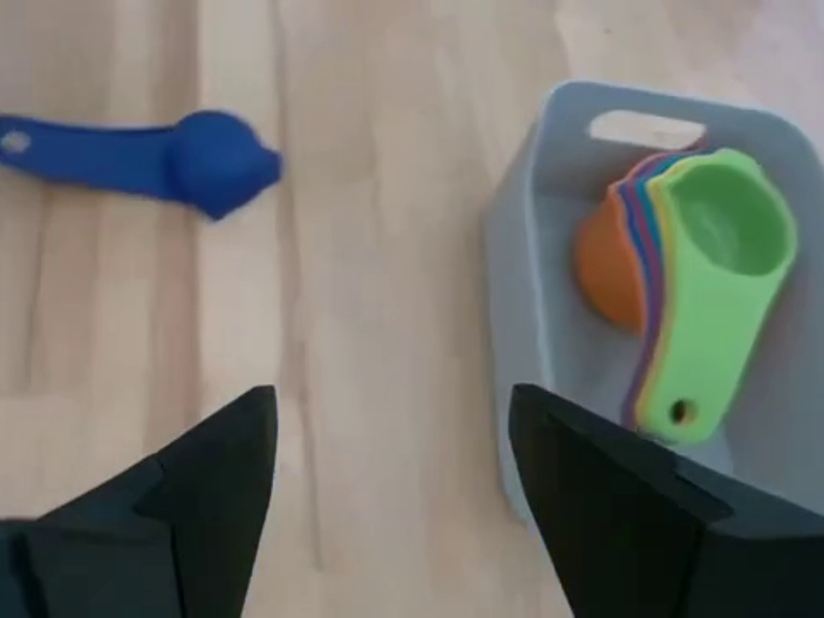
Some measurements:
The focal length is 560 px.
Suppose a camera move to centre the orange cup at (601,273) is too large. Which side of centre will the orange cup at (601,273) end up on, left or right?
=> left
As seen from the camera, a string stretched from the orange cup at (601,273) to the gripper would run in which direction, left or right?
=> left
